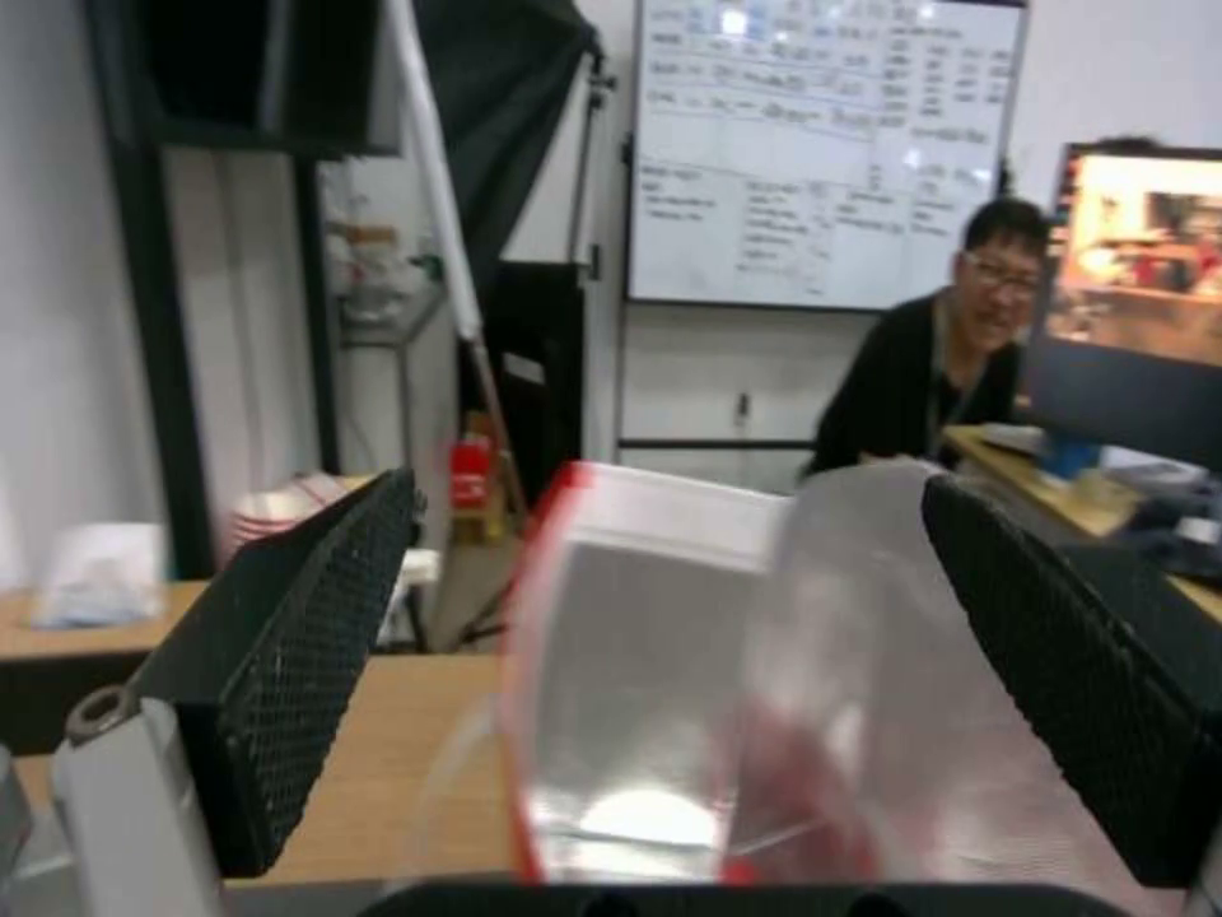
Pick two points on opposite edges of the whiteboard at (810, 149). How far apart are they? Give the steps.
Real span ≈ 143.8 cm
Edge pixels: (636, 142), (1000, 157)
Span in the image = √((1000 - 636)² + (157 - 142)²) = 364 px
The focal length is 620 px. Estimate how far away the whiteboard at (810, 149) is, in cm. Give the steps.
Depth = focal length × real span / span in the image = 620 × 143.8 / 364 = 244.9 cm
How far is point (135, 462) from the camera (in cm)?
80.3
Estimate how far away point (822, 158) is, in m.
2.35
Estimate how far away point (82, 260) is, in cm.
70.6
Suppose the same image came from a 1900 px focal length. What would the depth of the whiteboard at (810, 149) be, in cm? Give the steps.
Depth = focal length × real span / span in the image = 1900 × 143.8 / 364 = 750.6 cm
